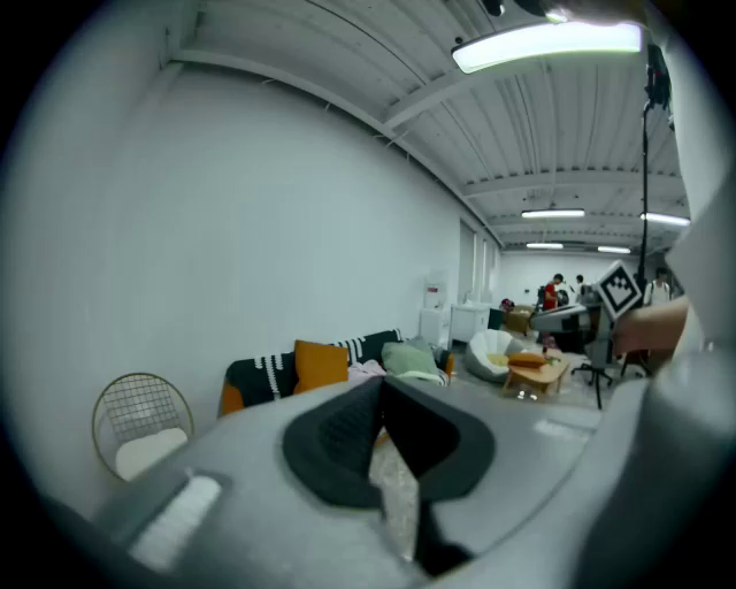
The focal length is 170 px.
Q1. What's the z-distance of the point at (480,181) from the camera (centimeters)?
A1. 214.8 cm

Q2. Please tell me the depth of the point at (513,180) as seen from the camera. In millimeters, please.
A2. 1796 mm

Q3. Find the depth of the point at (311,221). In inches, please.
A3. 44.9 in

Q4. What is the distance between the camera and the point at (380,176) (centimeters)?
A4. 149.0 cm

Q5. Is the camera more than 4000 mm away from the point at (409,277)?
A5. no

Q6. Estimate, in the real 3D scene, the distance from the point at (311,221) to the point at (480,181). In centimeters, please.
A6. 263.3 cm

